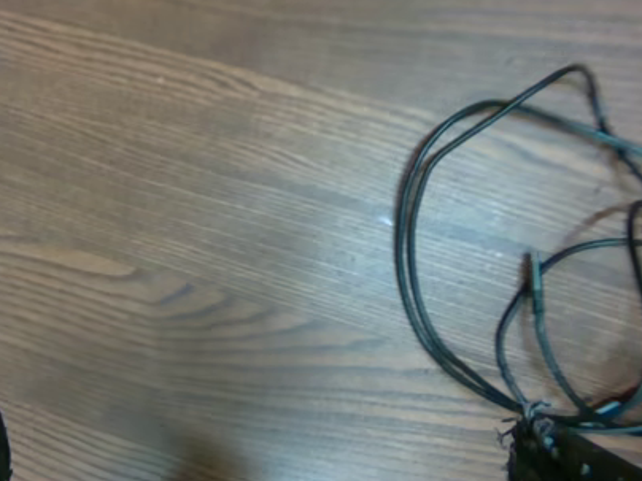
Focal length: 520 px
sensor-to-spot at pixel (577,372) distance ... 369 millimeters
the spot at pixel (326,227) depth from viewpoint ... 371 millimeters
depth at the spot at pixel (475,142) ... 379 millimeters
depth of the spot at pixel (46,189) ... 367 millimeters
